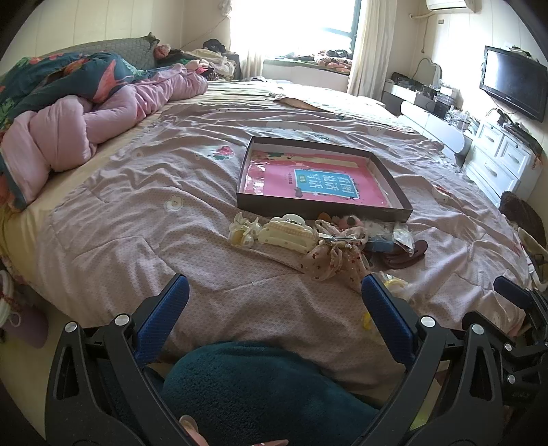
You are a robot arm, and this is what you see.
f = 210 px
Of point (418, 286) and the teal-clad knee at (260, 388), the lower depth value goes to the teal-clad knee at (260, 388).
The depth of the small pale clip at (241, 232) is 0.265 m.
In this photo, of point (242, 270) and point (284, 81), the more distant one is point (284, 81).
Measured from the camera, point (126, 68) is 0.528 m away.
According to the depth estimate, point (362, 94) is 2.306 m from the camera.
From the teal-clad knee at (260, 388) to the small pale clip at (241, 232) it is 0.183 m.
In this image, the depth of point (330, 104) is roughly 1.023 m.
